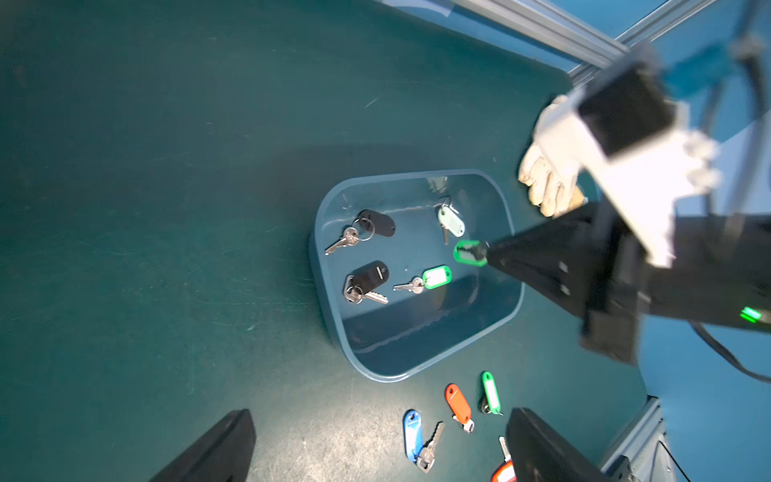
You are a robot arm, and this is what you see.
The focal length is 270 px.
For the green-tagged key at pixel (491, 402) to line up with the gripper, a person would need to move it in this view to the left.
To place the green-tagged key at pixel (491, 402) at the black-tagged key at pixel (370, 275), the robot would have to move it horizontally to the left in the image.
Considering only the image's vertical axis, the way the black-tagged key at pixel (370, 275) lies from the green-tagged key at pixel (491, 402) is up.
